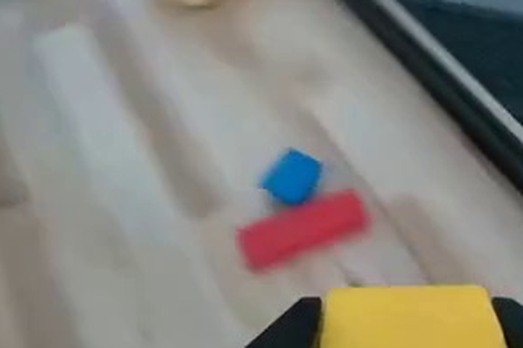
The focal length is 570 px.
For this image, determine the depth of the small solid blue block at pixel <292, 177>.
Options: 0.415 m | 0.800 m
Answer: 0.415 m
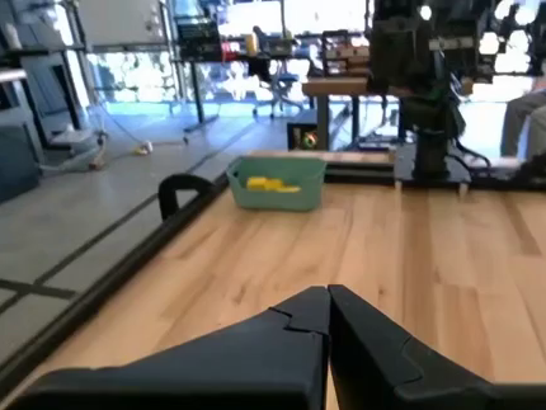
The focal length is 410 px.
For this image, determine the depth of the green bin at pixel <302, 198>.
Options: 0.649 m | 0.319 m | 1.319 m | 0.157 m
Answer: 0.649 m
